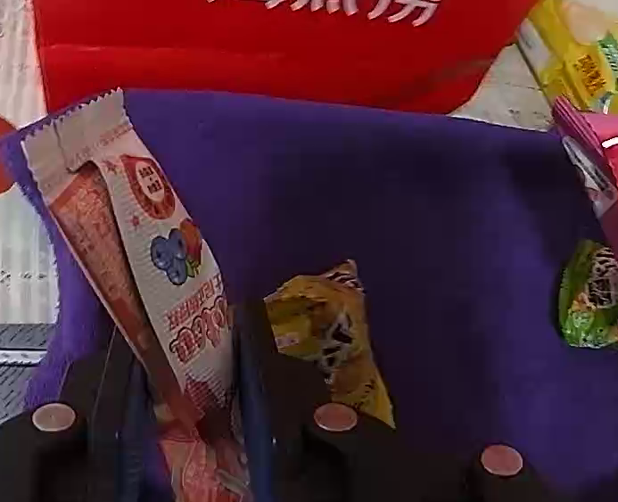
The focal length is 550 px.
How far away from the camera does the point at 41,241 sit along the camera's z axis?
201 mm

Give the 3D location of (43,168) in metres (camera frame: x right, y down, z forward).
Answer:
(-0.040, -0.012, 0.076)

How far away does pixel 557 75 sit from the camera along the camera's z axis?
0.345m

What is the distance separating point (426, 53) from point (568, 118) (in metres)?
0.092

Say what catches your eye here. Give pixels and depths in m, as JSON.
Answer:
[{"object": "long pink-and-white snack bar", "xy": [146, 259], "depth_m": 0.089}, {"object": "purple felt bin", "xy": [378, 160], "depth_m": 0.246}, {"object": "small yellow snack", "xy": [325, 339], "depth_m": 0.153}]

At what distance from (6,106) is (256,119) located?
0.122 metres

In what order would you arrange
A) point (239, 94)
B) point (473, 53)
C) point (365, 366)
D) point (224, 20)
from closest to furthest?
point (365, 366), point (224, 20), point (239, 94), point (473, 53)

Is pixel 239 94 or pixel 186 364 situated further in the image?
pixel 239 94

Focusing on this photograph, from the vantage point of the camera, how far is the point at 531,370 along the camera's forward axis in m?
0.242

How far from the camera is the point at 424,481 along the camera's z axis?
7.7cm

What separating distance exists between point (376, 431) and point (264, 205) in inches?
6.19

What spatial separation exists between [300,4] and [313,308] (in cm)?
11.9

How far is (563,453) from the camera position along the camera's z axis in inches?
8.99

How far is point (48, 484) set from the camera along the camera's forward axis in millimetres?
66

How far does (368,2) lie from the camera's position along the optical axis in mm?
201

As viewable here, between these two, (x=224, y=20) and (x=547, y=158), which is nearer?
(x=224, y=20)

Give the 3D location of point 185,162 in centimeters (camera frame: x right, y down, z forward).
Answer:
(-4.9, -3.5, 21.5)

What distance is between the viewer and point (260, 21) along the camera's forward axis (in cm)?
20.1
